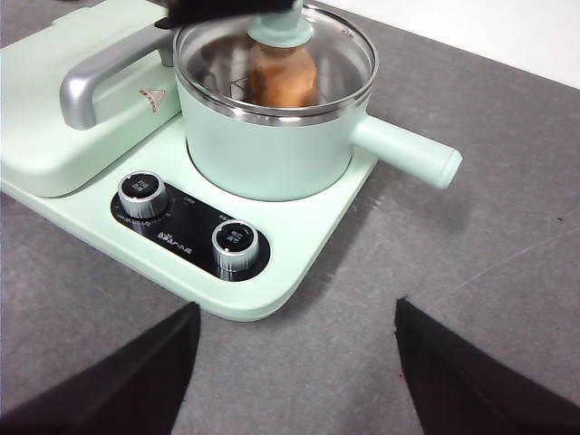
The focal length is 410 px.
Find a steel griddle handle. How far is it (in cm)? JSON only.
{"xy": [82, 81], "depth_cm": 30.5}
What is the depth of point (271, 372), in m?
0.306
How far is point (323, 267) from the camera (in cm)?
36.9
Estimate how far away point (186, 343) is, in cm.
10.8
